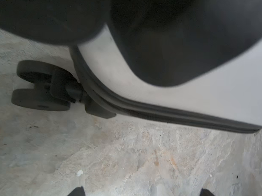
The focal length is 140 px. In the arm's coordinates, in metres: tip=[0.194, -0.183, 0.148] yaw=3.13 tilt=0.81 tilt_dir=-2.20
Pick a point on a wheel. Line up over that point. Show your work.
Wheel: at (41, 88)
Going straight down, the gripper lands at: (91, 162)
Offset right in the picture ≈ -0.066 m
Offset up in the picture ≈ 0.085 m
Picture right, in the arm's axes = (cos(yaw), sin(yaw)) = (cos(3.13), sin(3.13)) = (-1.000, 0.012)
Picture up, in the arm's axes = (-sin(yaw), cos(yaw)) = (-0.012, -1.000)
Move = offset right × picture right + offset up × picture up = -0.066 × (-1.000, 0.012) + 0.085 × (-0.012, -1.000) = (0.065, -0.086) m
Goal = tip + move = (0.194, -0.183) + (0.065, -0.086) = (0.259, -0.269) m
Distance to move = √(0.065² + (-0.086)²) = 0.108 m
Lined up already (within 0.02 m)? 0.108 ≥ 0.02, so no
